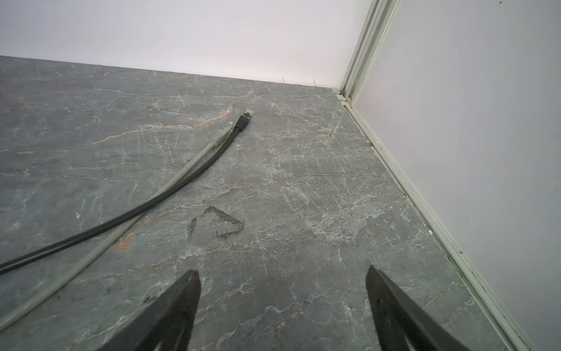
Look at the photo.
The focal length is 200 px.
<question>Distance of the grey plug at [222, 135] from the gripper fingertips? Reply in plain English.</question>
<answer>Distance from the claw tips to the grey plug at [222, 135] is estimated at 19.7 centimetres.</answer>
